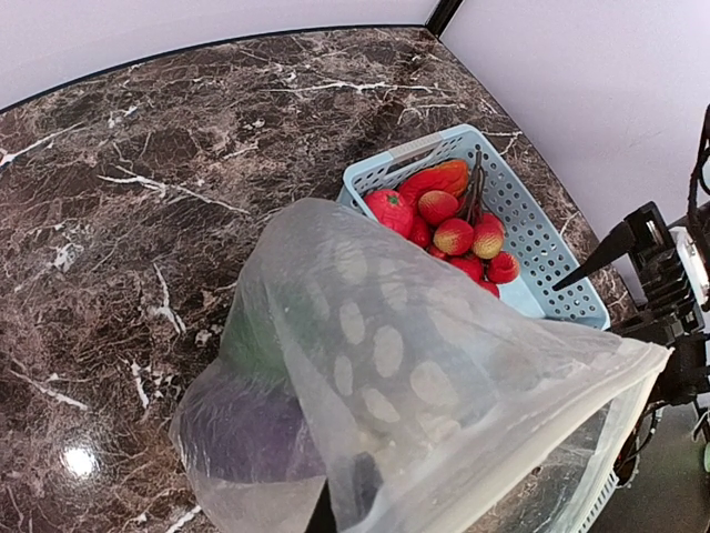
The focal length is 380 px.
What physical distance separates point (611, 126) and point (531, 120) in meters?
0.169

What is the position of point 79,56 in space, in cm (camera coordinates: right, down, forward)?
(-35.0, -27.8, 36.0)

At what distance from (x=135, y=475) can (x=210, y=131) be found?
358mm

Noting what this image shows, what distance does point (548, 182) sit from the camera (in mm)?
574

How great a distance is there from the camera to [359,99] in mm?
495

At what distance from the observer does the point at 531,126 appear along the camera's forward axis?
0.656m

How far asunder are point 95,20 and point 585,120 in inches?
30.74

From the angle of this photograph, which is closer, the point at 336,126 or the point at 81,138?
the point at 81,138

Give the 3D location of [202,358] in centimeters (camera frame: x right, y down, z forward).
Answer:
(-12.2, 7.7, 30.4)

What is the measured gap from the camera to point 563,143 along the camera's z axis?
0.618 m

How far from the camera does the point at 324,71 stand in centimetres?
49.8

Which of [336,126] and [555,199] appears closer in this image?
[336,126]

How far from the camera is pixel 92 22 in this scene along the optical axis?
1.092 feet

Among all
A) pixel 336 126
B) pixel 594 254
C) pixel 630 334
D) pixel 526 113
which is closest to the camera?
pixel 630 334

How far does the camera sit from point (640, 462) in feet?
1.343

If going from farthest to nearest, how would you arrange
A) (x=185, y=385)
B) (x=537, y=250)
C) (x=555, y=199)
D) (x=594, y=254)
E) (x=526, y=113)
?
(x=526, y=113)
(x=555, y=199)
(x=537, y=250)
(x=185, y=385)
(x=594, y=254)

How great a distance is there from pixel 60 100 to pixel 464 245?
1.648ft

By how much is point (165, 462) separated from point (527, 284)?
1.466ft

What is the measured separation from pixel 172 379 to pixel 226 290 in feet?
0.310

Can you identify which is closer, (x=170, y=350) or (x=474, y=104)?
(x=170, y=350)

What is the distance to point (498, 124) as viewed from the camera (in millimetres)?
590

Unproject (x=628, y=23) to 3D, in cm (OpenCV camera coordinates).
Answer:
(46.3, -39.9, 41.0)

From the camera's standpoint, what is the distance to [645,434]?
0.418 metres
